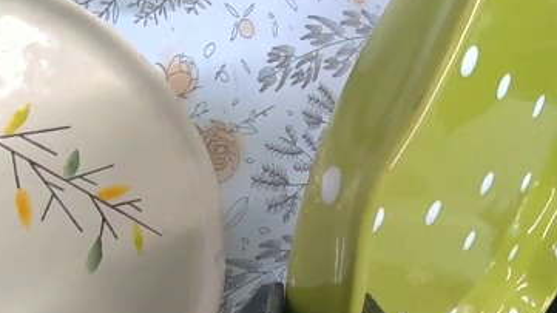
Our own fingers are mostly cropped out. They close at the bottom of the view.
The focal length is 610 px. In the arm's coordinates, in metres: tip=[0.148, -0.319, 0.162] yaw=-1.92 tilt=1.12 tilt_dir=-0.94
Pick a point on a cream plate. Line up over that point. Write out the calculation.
Cream plate: at (31, 210)
Where the gripper would land: (70, 268)
Gap right in the picture ≈ -0.015 m
Gap up in the picture ≈ 0.022 m
Picture right, in the arm's axes = (cos(yaw), sin(yaw)) = (cos(-1.92), sin(-1.92)) = (-0.342, -0.940)
Picture up, in the arm's axes = (-sin(yaw), cos(yaw)) = (0.940, -0.342)
Move = gap right × picture right + gap up × picture up = -0.015 × (-0.342, -0.940) + 0.022 × (0.940, -0.342) = (0.026, 0.007) m
Goal = tip + move = (0.148, -0.319) + (0.026, 0.007) = (0.174, -0.312) m
Distance to move = √(0.026² + 0.007²) = 0.027 m
Lined up before moving (within 0.02 m)? 0.027 ≥ 0.02, so no
